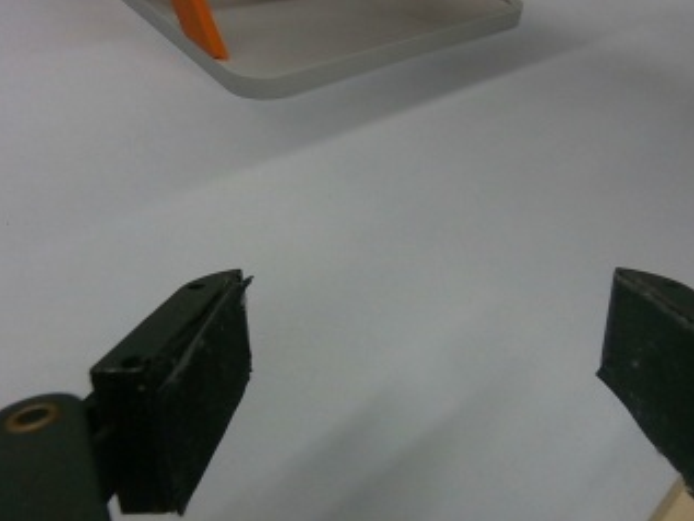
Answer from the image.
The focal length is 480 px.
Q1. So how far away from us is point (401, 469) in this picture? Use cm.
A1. 12.8 cm

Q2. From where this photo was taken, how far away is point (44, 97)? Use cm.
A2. 24.8 cm

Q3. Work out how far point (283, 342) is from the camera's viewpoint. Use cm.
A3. 15.4 cm

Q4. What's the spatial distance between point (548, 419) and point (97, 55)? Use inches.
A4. 11.6 in

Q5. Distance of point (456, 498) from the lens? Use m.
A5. 0.123 m

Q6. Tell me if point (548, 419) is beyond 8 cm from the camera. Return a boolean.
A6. True

